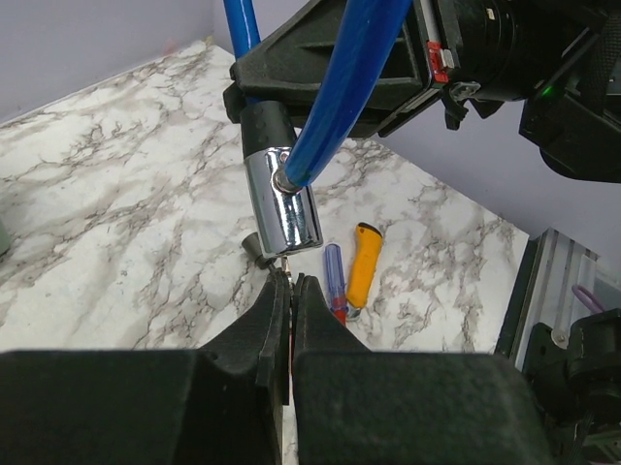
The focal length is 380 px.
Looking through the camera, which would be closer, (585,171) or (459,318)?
(585,171)

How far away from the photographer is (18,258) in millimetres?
411

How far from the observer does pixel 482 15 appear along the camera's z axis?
198 mm

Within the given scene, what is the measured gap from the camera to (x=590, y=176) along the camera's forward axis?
0.745 ft

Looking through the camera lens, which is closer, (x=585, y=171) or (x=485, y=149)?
(x=585, y=171)

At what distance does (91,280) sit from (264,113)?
36.4 cm

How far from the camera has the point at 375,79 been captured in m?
0.091

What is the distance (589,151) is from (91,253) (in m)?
0.474

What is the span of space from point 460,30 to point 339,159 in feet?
1.462

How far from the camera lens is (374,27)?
3.08 inches

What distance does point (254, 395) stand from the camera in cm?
5.8

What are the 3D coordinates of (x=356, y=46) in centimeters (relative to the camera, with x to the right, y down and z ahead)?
(0.9, -4.2, 8.3)

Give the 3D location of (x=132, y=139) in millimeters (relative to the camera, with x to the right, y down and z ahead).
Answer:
(-264, -142, 550)

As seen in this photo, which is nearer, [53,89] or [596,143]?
[596,143]

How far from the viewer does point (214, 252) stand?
18.70 inches

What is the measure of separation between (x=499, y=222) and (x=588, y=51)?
0.477 meters

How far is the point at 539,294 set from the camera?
569mm

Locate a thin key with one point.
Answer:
(284, 269)
